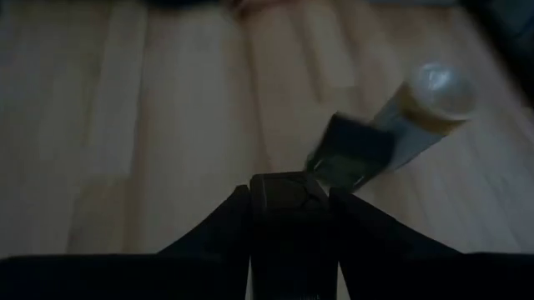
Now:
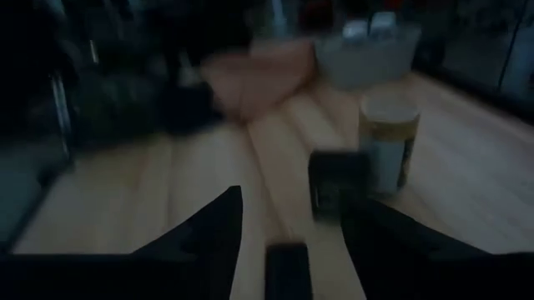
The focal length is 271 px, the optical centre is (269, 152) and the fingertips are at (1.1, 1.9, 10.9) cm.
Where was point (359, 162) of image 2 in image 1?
[382, 144]
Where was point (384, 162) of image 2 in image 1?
[405, 145]
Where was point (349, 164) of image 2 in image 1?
[371, 142]
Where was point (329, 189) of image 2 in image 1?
[337, 161]
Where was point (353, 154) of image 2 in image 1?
[380, 131]
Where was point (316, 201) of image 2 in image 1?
[316, 164]
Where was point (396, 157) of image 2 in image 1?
[419, 145]
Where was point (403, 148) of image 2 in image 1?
[431, 140]
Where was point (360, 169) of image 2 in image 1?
[381, 153]
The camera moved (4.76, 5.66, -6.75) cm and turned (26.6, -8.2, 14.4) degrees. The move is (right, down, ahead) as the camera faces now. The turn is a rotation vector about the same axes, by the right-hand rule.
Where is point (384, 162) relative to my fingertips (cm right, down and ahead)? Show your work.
Same point in image 1: (405, 145)
Lens distortion: small
Without the rotation = (405, 145) rotated by (-26.6, 8.2, -14.4) degrees = (481, 236)
Shift in x = 481 - 384 = 97 px
Pixels from centre = 481 - 269 = 212 px
Depth = (focal length * move right - pixels from centre * move ahead) / shift = (271 * 4.76 - 212 * (-6.75)) / 97 = (1289.96 - (-1431)) / 97 = 2720.96 / 97 = 28.1 cm
Right of the camera = (x - centre x) * depth / focal length = (384 - 269) * 28.1 / 271 = 11.9 cm
Down from the camera = (y - centre y) * depth / focal length = (162 - 152) * 28.1 / 271 = 1.0 cm
Offset = (right, down, depth) - fingertips = (11.9, 1.0, 28.1) - (1.1, 1.9, 10.9) = (10.8, -0.9, 17.2) cm
Between the fingers? no
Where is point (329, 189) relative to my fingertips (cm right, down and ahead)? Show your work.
Same point in image 1: (337, 161)
Lens distortion: small
Without the rotation = (337, 161) rotated by (-26.6, 8.2, -14.4) degrees = (409, 275)
Shift in y = 275 - 189 = 86 px
Pixels from centre = 275 - 152 = 123 px
Depth = (focal length * move down - pixels from centre * move ahead) / shift = (271 * 5.66 - 123 * (-6.75)) / 86 = (1533.86 - (-830.25)) / 86 = 2364.11 / 86 = 27.5 cm
Right of the camera = (x - centre x) * depth / focal length = (329 - 269) * 27.5 / 271 = 6.1 cm
Down from the camera = (y - centre y) * depth / focal length = (189 - 152) * 27.5 / 271 = 3.8 cm
Offset = (right, down, depth) - fingertips = (6.1, 3.8, 27.5) - (1.1, 1.9, 10.9) = (5.0, 1.9, 16.6) cm
Between the fingers? no
